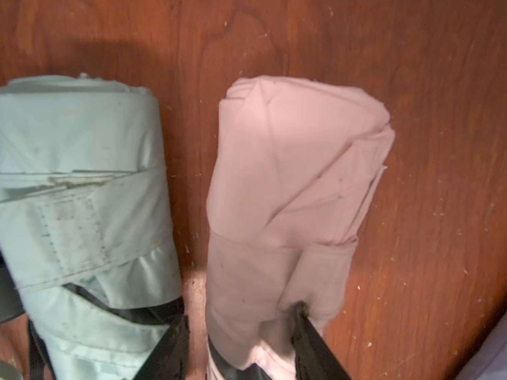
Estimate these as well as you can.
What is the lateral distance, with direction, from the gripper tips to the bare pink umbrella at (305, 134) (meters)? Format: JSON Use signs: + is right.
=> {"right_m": 0.02}
